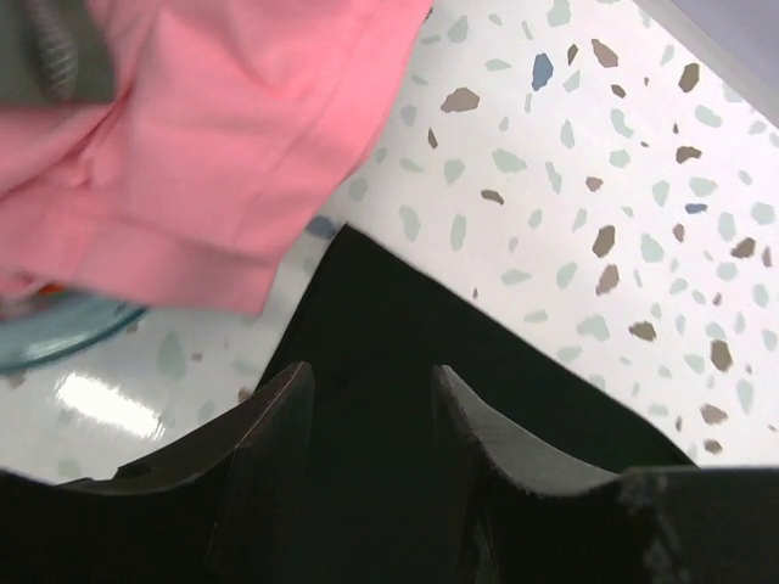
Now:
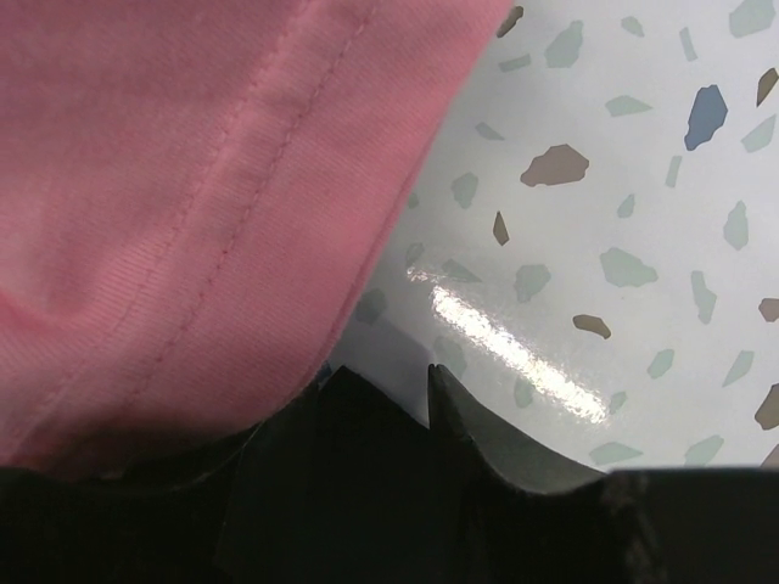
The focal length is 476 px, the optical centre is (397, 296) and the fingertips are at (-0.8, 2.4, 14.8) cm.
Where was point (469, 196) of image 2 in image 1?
[412, 119]
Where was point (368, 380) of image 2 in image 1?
[363, 233]
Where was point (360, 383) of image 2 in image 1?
[359, 236]
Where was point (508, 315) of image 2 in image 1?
[442, 192]
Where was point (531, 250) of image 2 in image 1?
[451, 150]
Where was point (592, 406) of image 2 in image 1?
[499, 244]
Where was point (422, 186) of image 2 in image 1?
[392, 107]
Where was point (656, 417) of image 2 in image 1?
[536, 251]
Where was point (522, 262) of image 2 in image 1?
[447, 158]
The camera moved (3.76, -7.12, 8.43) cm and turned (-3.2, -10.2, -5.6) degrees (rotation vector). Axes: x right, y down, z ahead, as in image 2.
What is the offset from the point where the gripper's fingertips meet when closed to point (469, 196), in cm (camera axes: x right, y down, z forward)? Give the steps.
In image 1: (412, 119)
Lens distortion: small
Without the rotation = (412, 119) rotated by (3.2, 10.2, 5.6) degrees = (519, 90)
Shift in y = 90 − 196 = -106 px
Pixels from centre = 90 − 296 = -206 px
Depth = (focal length × move down − pixels from centre × move ahead) / shift = (476 × (-7.12) − (-206) × 8.43) / (-106) = (-3389.12 − (-1736.58)) / (-106) = -1652.54 / (-106) = 15.6 cm
Right of the camera = (x − centre x) × depth / focal length = (469 − 397) × 15.6 / 476 = 2.4 cm
Down from the camera = (y − centre y) × depth / focal length = (196 − 296) × 15.6 / 476 = -3.3 cm
From the fingertips = (right, down, depth) − fingertips = (2.4, -3.3, 15.6) − (-0.8, 2.4, 14.8) = (3.2, -5.7, 0.8) cm
Between the fingers? no
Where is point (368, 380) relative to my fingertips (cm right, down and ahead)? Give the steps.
In image 1: (363, 233)
Lens distortion: small
Without the rotation = (363, 233) rotated by (3.2, 10.2, 5.6) degrees = (456, 206)
Shift in y = 206 − 380 = -174 px
Pixels from centre = 206 − 296 = -90 px
Depth = (focal length × move down − pixels from centre × move ahead) / shift = (476 × (-7.12) − (-90) × 8.43) / (-174) = (-3389.12 − (-758.7)) / (-174) = -2630.42 / (-174) = 15.1 cm
Right of the camera = (x − centre x) × depth / focal length = (368 − 397) × 15.1 / 476 = -0.9 cm
Down from the camera = (y − centre y) × depth / focal length = (380 − 296) × 15.1 / 476 = 2.7 cm
From the fingertips = (right, down, depth) − fingertips = (-0.9, 2.7, 15.1) − (-0.8, 2.4, 14.8) = (-0.1, 0.3, 0.3) cm
Between the fingers? yes
